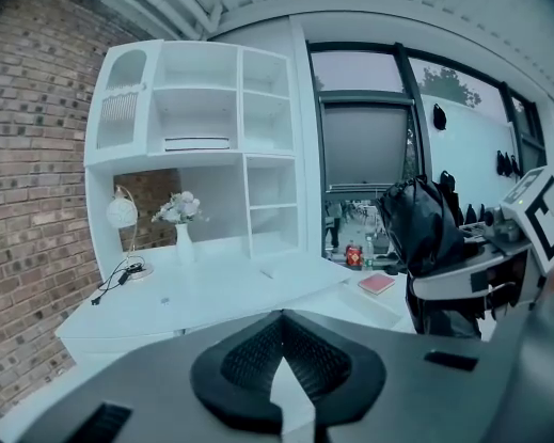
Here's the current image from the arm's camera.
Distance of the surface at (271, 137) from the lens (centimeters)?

~96.1cm

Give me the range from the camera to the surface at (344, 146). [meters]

~1.268m

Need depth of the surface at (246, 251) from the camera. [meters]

~0.815m

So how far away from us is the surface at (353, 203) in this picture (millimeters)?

~1326mm

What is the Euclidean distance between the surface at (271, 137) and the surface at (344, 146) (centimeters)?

~69.4cm

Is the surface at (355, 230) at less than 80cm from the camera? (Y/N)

N

